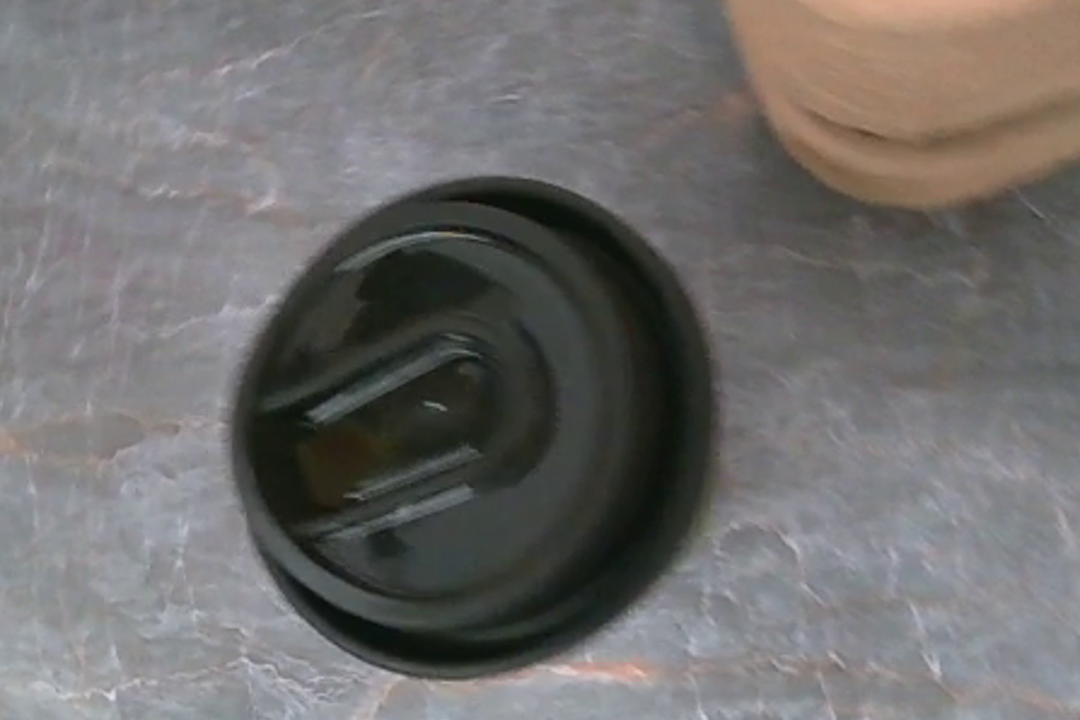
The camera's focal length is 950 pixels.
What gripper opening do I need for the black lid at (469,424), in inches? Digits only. 3.5
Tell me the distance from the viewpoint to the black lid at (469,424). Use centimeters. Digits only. 15.3
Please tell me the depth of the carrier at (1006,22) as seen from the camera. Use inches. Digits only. 6.1
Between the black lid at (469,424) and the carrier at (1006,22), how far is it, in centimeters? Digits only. 11.1
